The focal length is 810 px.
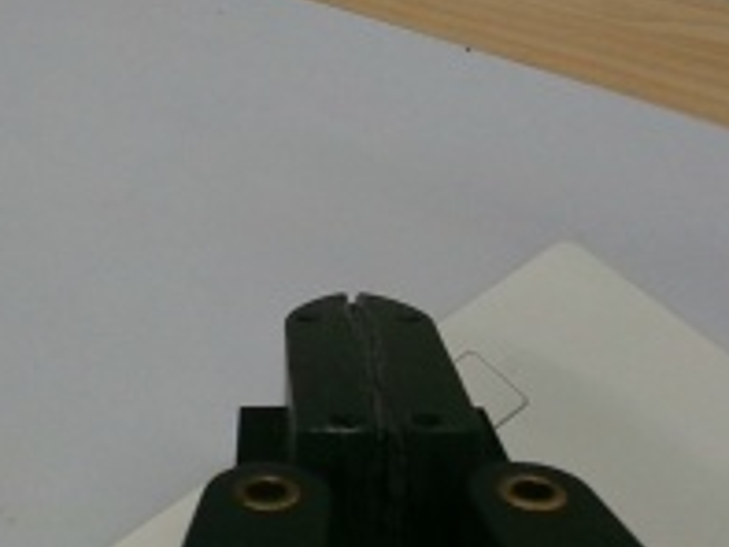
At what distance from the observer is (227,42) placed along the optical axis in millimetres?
248

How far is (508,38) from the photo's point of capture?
0.930 feet

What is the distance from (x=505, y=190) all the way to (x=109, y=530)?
123mm

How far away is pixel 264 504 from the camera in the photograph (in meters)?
0.068

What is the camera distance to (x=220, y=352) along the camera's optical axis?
17.2 cm

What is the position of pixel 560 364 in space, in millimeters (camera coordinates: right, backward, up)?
(33, -142, -16)

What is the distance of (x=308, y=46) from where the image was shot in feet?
0.806

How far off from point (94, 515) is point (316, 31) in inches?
6.44

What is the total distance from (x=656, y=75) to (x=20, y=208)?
199 millimetres

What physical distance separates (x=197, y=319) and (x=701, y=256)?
0.115 m

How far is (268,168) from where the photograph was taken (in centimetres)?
21.1

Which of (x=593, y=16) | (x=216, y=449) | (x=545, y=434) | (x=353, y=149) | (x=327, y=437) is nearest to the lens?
(x=327, y=437)

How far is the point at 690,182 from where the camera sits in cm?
20.7

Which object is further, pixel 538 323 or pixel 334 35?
pixel 334 35

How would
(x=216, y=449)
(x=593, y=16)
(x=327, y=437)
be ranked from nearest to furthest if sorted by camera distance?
(x=327, y=437) → (x=216, y=449) → (x=593, y=16)

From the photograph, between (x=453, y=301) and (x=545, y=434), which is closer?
(x=545, y=434)

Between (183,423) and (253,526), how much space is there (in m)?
0.101

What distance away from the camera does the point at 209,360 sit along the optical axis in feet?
0.562

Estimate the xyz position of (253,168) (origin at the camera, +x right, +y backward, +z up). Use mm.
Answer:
(-30, -211, 28)

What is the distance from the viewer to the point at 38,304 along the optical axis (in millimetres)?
181

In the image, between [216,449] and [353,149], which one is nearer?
[216,449]

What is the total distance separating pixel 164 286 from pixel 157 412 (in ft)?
0.112

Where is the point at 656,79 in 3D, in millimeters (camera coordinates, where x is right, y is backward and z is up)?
(92, -269, 61)
